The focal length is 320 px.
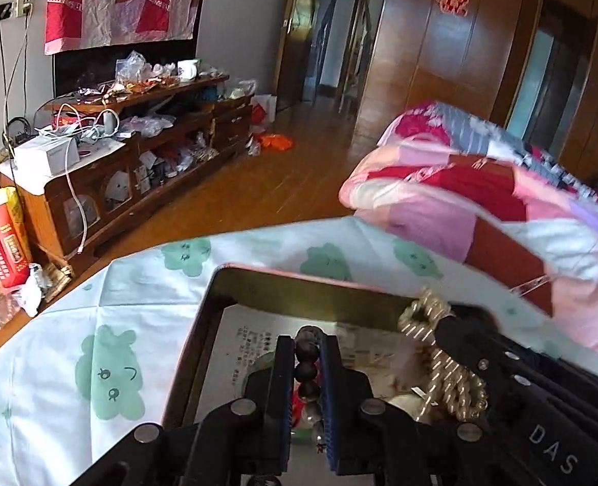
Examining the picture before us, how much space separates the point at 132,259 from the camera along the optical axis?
23.4 cm

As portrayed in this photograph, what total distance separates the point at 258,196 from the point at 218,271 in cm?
141.7

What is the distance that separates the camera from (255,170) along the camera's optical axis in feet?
5.943

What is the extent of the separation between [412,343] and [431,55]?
2871mm

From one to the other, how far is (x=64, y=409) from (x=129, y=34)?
1474 mm

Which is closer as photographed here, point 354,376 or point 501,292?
point 354,376

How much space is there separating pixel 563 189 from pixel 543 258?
0.781m

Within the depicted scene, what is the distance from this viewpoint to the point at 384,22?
87.89 inches

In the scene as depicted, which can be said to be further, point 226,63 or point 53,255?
point 226,63

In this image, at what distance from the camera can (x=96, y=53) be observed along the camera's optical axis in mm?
924

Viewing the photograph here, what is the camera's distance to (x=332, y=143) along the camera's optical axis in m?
2.518

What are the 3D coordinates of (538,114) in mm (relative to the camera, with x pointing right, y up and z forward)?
(2631, 1488, 2520)

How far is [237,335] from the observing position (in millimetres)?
197

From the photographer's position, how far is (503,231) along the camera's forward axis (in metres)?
0.459

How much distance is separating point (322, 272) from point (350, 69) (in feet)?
14.029

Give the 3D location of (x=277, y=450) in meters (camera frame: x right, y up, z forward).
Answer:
(-0.005, -0.049, 0.063)

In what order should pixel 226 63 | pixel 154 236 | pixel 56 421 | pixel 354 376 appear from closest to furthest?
pixel 354 376, pixel 56 421, pixel 154 236, pixel 226 63

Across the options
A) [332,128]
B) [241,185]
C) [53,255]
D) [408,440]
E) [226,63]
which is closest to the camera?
[408,440]

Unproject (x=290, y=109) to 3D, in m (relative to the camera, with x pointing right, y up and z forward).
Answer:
(-0.097, 1.449, 3.210)

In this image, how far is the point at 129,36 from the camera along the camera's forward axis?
1.013 metres

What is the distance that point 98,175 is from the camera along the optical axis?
89.4 cm

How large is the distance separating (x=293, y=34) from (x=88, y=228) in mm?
2756

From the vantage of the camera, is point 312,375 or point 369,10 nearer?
point 312,375
